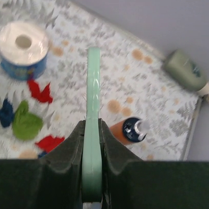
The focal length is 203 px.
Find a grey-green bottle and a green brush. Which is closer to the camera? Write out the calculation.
Grey-green bottle: pixel (184, 71), depth ~ 62.4 cm
Green brush: pixel (93, 91), depth ~ 15.3 cm
Depths: 15.3 < 62.4
Answer: green brush
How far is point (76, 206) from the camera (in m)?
0.083
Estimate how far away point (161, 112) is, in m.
0.617
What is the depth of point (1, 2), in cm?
57.2
